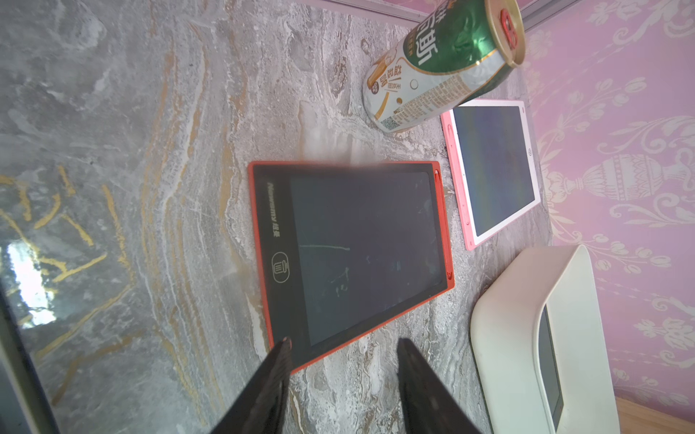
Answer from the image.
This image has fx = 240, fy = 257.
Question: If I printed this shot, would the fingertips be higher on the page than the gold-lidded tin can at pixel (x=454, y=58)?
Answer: No

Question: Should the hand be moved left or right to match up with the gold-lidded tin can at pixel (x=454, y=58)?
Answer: Right

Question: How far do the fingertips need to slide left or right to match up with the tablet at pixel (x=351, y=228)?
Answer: Right: 6 millimeters

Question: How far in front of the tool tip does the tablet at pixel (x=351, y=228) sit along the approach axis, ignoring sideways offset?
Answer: 123 millimeters

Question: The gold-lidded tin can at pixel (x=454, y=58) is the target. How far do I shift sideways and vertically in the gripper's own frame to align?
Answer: Right: 71 millimeters, then up: 101 millimeters

